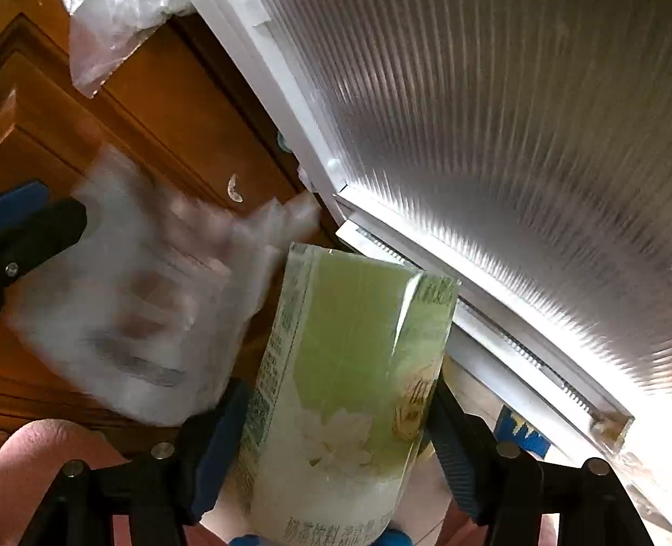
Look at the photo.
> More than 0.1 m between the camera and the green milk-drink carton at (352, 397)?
No.
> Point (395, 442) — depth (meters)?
About 0.082 m.
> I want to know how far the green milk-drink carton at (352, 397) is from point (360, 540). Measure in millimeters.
About 50 mm.
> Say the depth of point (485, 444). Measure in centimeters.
About 6.9 cm.
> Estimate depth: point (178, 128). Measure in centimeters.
About 18.1 cm.
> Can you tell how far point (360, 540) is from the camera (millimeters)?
About 77 mm.
